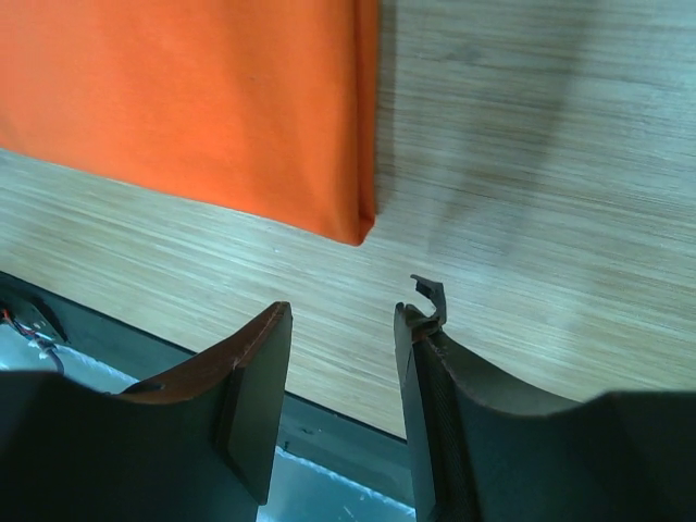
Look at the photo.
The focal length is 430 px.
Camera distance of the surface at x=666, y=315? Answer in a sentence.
The estimated depth of the surface at x=666, y=315 from the camera is 13.9 cm.
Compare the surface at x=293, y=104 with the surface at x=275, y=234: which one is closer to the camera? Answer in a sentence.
Of the surface at x=293, y=104 and the surface at x=275, y=234, the lower depth value goes to the surface at x=293, y=104.
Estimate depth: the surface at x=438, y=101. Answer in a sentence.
From the viewpoint of this photo, the surface at x=438, y=101 is 12.4 cm away.
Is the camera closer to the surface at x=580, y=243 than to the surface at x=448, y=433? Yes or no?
no
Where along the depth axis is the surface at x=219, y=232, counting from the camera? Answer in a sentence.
In this image, the depth of the surface at x=219, y=232 is roughly 21.5 cm.
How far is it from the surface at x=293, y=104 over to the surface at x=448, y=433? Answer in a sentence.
The distance separating the surface at x=293, y=104 and the surface at x=448, y=433 is roughly 10.3 cm.
